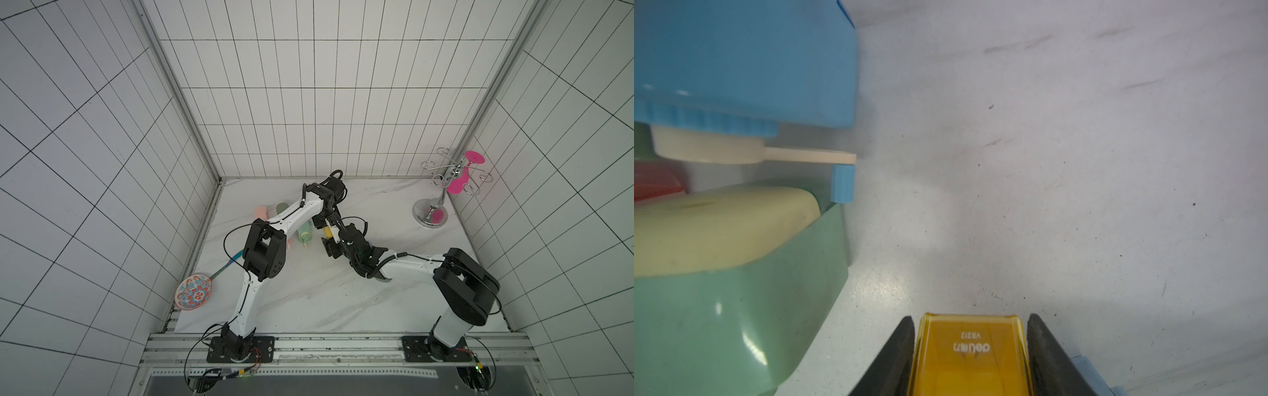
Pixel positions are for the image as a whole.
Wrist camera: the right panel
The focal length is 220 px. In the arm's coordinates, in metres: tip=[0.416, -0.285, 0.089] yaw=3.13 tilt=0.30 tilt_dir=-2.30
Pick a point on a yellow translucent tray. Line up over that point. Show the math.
Yellow translucent tray: at (970, 356)
Going straight down, the gripper lands at: (962, 324)
Offset right in the picture ≈ -0.001 m
Offset up in the picture ≈ 0.007 m, ignoring height (the point only appears below the landing spot because of the viewpoint)
Picture right, in the arm's axes = (cos(yaw), sin(yaw)) = (cos(3.13), sin(3.13)) = (-1.000, 0.012)
Picture up, in the arm's axes = (-sin(yaw), cos(yaw)) = (-0.012, -1.000)
Move = offset right · picture right + offset up · picture up = -0.001 · (-1.000, 0.012) + 0.007 · (-0.012, -1.000) = (0.001, -0.007) m
Goal = tip + move = (0.416, -0.285) + (0.001, -0.007) = (0.417, -0.292) m
Distance to move = √(0.001² + (-0.007)²) = 0.007 m
Lined up already (within 0.02 m)? 0.007 < 0.02, so yes
